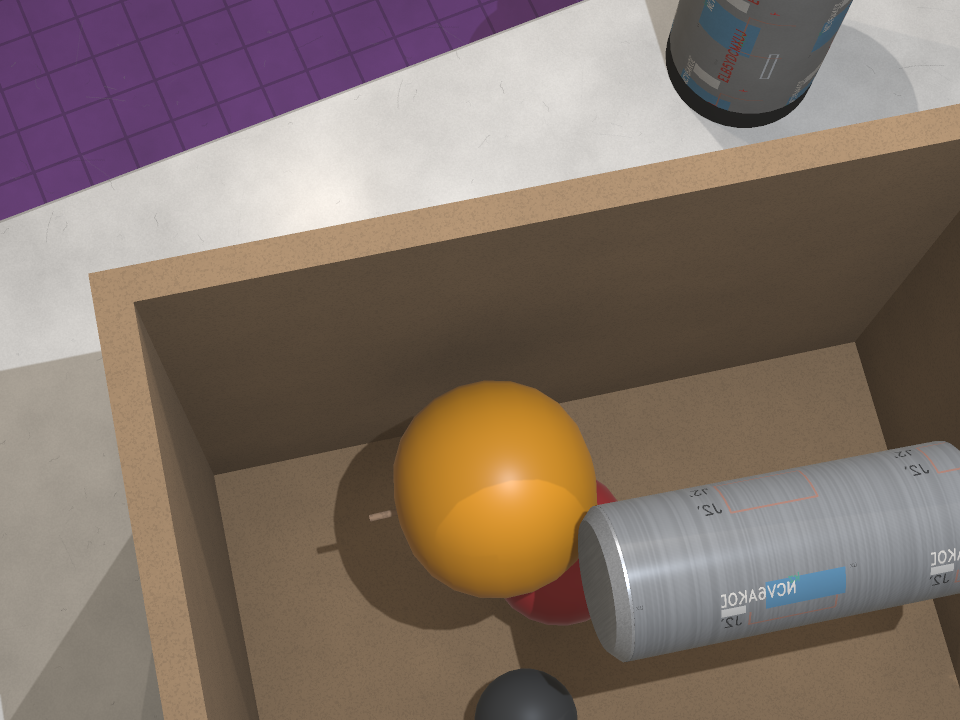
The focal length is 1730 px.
<question>Of the surface at column 287, row 612 and the can @ column 772, row 550, which is a longer way from the camera?
A) the can @ column 772, row 550
B) the surface at column 287, row 612</question>
<answer>B)</answer>
<question>What's the depth to the surface at column 199, row 605?
A) 30.1 inches
B) 20.4 inches</question>
<answer>B)</answer>
<question>Do you think the surface at column 178, row 77 or the surface at column 281, row 600 is closer to the camera?
A) the surface at column 178, row 77
B) the surface at column 281, row 600</question>
<answer>B)</answer>
<question>Estimate how far from the lens the surface at column 215, row 577 is.
A) 38.9 inches
B) 23.8 inches</question>
<answer>B)</answer>
